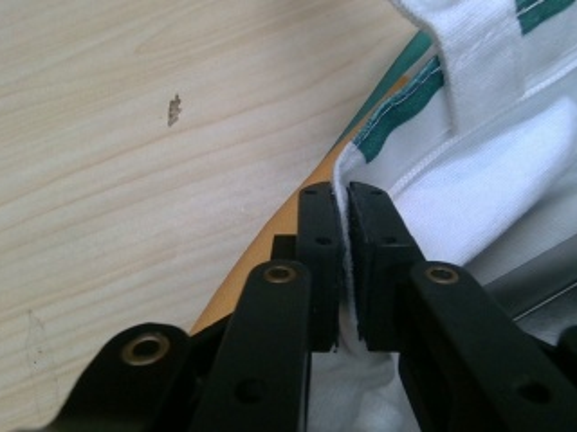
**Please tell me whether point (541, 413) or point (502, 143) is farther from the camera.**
Point (502, 143)

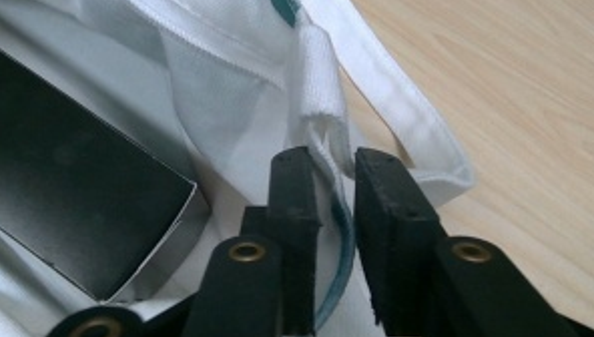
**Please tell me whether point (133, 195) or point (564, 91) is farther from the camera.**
Point (564, 91)

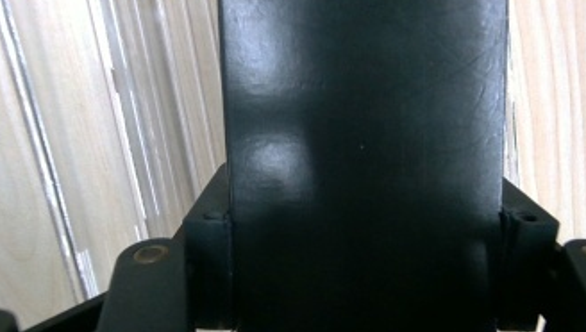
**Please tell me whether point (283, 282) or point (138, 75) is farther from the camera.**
Point (138, 75)

